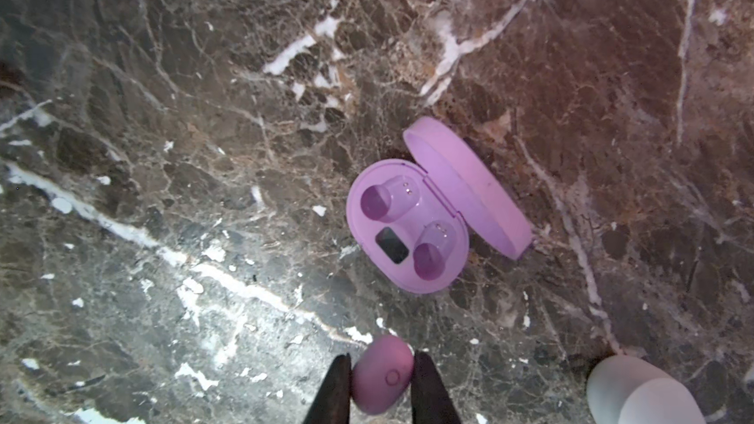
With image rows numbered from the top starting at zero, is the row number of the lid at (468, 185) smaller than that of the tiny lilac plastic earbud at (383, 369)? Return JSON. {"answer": "yes"}
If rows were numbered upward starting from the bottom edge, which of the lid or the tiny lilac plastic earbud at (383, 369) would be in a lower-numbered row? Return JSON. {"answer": "the tiny lilac plastic earbud"}
